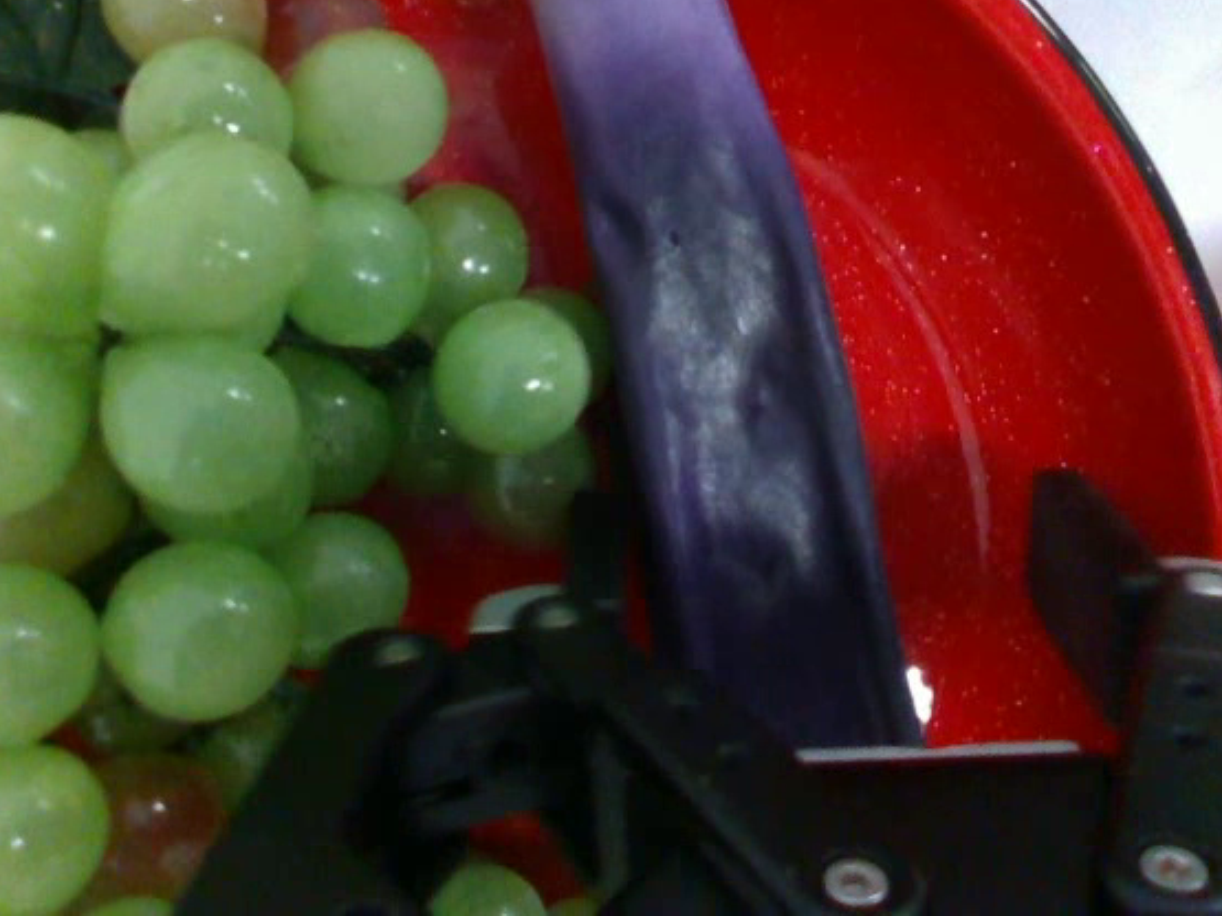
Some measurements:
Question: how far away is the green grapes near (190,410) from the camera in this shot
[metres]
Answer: The camera is 0.142 metres from the green grapes near (190,410).

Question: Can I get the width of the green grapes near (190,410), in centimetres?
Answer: 2.1 centimetres or so.

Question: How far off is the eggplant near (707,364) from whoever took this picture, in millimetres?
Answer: The eggplant near (707,364) sits about 177 millimetres away.

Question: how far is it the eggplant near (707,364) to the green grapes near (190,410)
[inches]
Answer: Around 2.6 inches.

